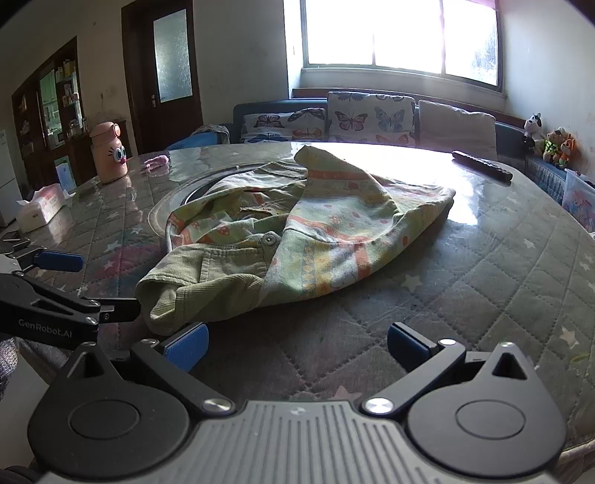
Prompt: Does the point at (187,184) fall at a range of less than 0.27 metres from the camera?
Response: No

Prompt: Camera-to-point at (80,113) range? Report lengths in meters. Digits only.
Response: 2.20

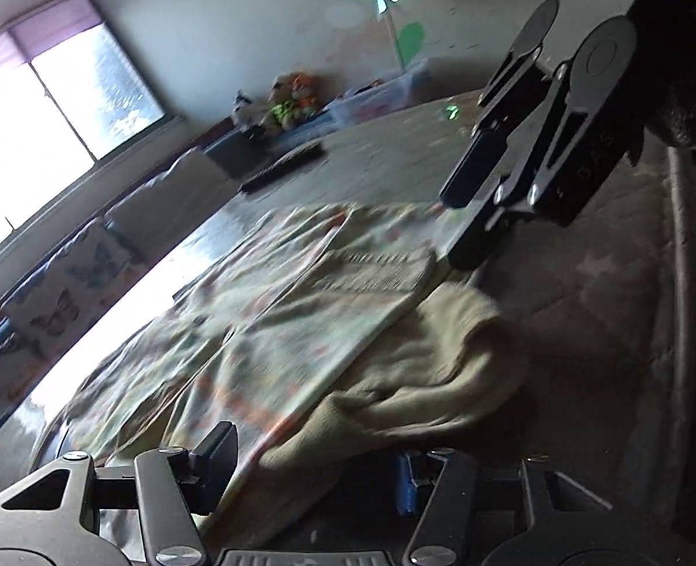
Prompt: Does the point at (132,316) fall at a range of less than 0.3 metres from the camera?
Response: No

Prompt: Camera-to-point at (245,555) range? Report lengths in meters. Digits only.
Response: 0.06

